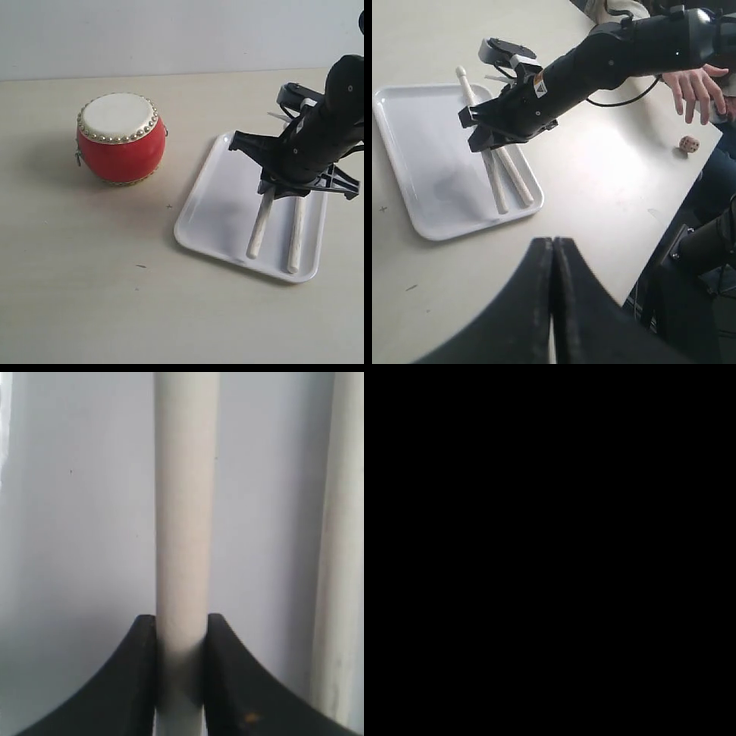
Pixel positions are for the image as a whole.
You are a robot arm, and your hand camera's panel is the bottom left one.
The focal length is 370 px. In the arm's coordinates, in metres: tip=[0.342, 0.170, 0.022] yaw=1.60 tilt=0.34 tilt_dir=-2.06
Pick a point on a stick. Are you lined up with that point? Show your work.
Stick: at (183, 509)
Spot straight below the gripper: (181, 643)
Error right in the image ≈ 0.006 m
Error up in the image ≈ 0.046 m
Image right, in the arm's axes = (cos(yaw), sin(yaw)) = (cos(1.60), sin(1.60)) = (-0.029, 1.000)
Image up, in the arm's axes = (-sin(yaw), cos(yaw)) = (-1.000, -0.029)
Move = error right · image right + error up · image up = 0.006 · (-0.029, 1.000) + 0.046 · (-1.000, -0.029) = (-0.046, 0.005) m
Goal = tip + move = (0.342, 0.170) + (-0.046, 0.005) = (0.296, 0.175) m
Length of the move = √((-0.046)² + 0.005²) = 0.046 m
Lined up (within 0.02 m)? 0.046 ≥ 0.02, so no
